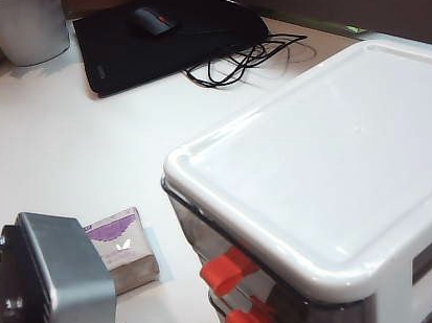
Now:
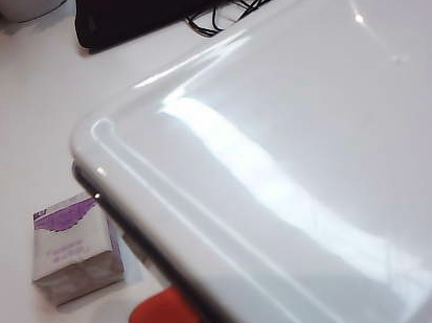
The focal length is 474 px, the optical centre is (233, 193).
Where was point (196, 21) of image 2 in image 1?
[193, 73]
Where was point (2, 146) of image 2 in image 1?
[30, 176]
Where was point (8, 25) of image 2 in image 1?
[14, 68]
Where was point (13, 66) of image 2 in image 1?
[26, 106]
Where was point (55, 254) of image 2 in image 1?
[108, 257]
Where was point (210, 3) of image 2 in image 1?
[204, 59]
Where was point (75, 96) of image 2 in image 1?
[92, 134]
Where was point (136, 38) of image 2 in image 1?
[140, 85]
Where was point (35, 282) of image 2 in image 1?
hidden
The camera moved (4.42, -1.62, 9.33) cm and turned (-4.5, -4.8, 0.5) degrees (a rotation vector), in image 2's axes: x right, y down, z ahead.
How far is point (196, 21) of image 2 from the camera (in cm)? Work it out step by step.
Match in image 1: (193, 73)
Lens distortion: small
Without the rotation = (193, 73) rotated by (4.5, 4.8, -0.5) degrees = (231, 33)
Disparity in x = 231 − 196 = 35 px
Pixels from centre = 231 − 233 = -2 px
Depth = (focal length × move right − pixels from centre × move ahead) / disparity = (474 × 4.42 − (-2) × 9.33) / 35 = (2095.08 − (-18.66)) / 35 = 2113.74 / 35 = 60.4 cm
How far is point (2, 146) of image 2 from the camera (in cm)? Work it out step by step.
Match in image 1: (30, 176)
Lens distortion: small
Without the rotation = (30, 176) rotated by (4.5, 4.8, -0.5) degrees = (74, 141)
Disparity in x = 74 − 2 = 72 px
Pixels from centre = 74 − 233 = -159 px
Depth = (focal length × move right − pixels from centre × move ahead) / disparity = (474 × 4.42 − (-159) × 9.33) / 72 = (2095.08 − (-1483.47)) / 72 = 3578.55 / 72 = 49.7 cm
